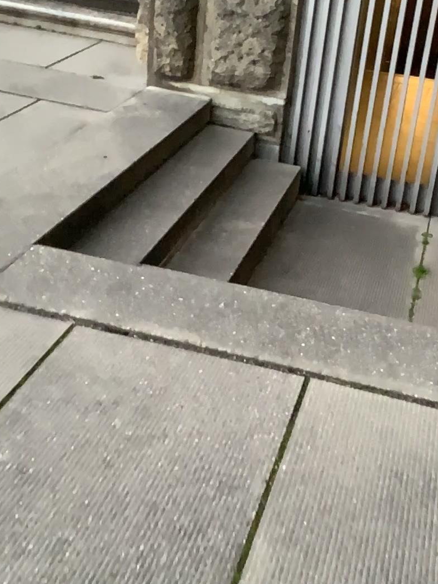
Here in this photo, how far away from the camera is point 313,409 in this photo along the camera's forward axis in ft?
8.23

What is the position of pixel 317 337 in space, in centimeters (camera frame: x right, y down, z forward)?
(31, 15, 282)

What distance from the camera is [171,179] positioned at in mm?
4292

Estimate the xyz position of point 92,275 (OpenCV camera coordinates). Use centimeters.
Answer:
(-43, -6, 302)

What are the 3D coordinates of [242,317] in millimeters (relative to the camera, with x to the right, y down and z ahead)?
(77, 80, 2872)

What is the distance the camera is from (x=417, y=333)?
9.51 feet

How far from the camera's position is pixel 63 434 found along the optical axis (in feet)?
7.58

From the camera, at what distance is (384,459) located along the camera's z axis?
2.33 meters

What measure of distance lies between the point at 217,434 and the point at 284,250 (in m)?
2.30

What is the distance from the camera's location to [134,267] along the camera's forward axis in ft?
10.3

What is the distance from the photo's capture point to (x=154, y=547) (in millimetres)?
1993

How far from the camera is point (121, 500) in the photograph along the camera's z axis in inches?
83.2

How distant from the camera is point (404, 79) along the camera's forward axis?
483 cm
